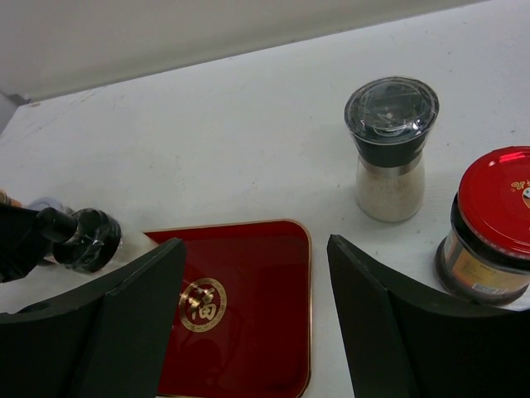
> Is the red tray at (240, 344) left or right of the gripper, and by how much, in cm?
Left 2.0cm
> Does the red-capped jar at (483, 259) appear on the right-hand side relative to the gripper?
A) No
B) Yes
B)
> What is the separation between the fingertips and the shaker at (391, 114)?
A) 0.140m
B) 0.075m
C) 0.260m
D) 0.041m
A)
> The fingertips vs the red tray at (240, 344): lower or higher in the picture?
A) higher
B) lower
A)
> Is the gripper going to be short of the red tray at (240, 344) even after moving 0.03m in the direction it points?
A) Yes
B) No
B)
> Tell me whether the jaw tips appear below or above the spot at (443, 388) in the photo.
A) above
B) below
A)
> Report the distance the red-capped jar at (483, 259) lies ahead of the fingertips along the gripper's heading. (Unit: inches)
0.4in
